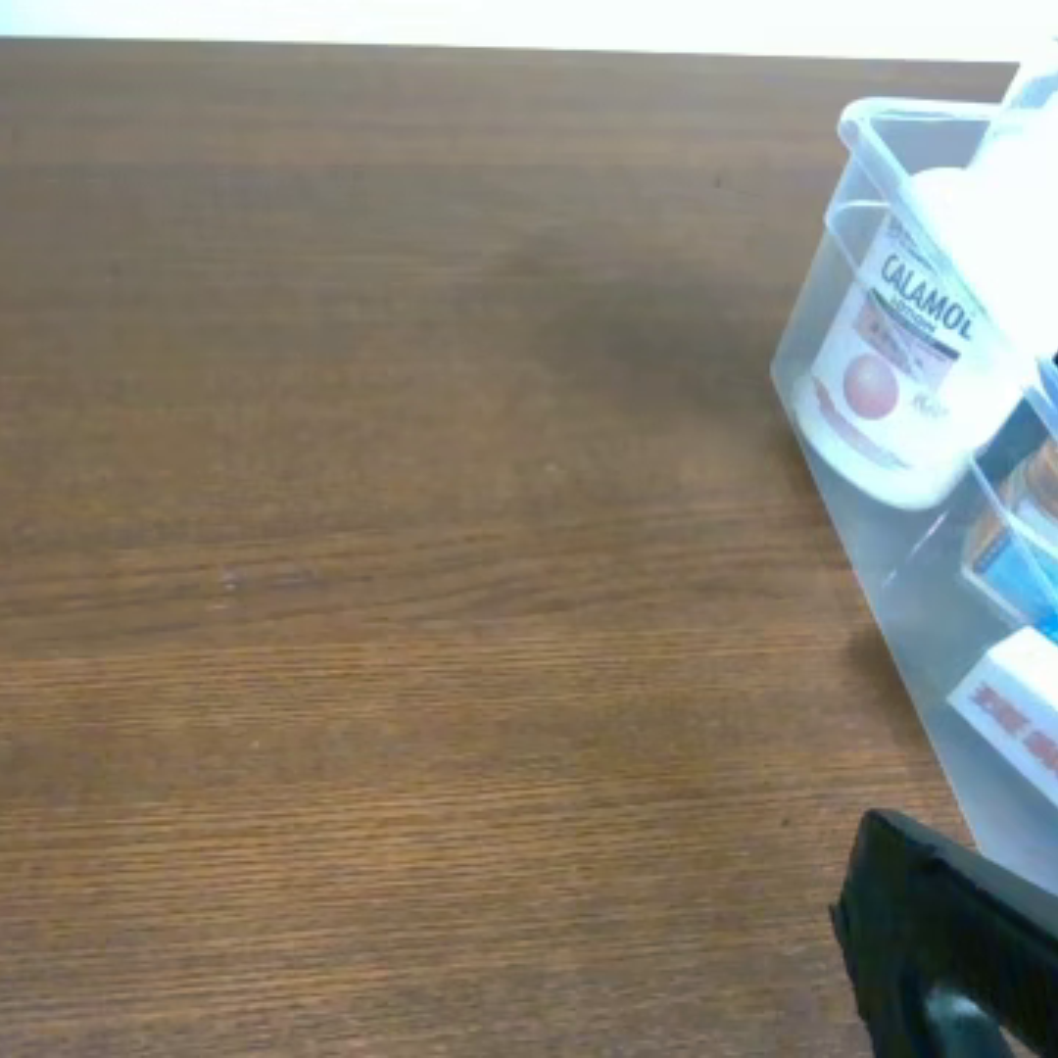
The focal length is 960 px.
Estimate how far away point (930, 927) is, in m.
0.081
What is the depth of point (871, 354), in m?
0.301
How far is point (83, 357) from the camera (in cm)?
35.2
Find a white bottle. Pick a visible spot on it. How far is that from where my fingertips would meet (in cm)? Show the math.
Where the fingertips would meet: pixel (381, 868), depth ~ 9.5 cm
White bottle: pixel (906, 392), depth ~ 29.3 cm
Forward = object depth - fingertip depth = 29.3 - 9.5 = 19.8 cm
Right of the fingertips ~ 16.0 cm
Down from the fingertips ~ -7.7 cm
Straight-line distance = sqrt(forward**2 + right**2 + down**2) = sqrt(19.8**2 + 16.0**2 + (-7.7)**2) = 26.6 cm
